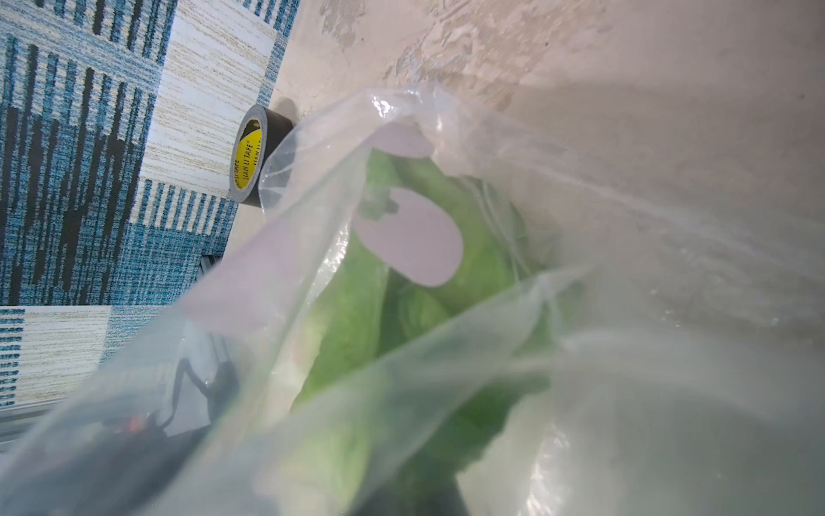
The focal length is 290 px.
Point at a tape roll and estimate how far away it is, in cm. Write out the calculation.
Location: (264, 127)
Edge pixels: (235, 200), (272, 111)
Size in pixels = √((272 - 235)² + (200 - 111)²) = 96 px
Actual size ≈ 10.4 cm
Depth = focal length × actual size / size in pixels = 290 × 10.4 / 96 = 31.4 cm
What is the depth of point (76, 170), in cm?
36.8
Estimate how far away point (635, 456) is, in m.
0.11
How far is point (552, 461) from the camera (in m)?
0.12
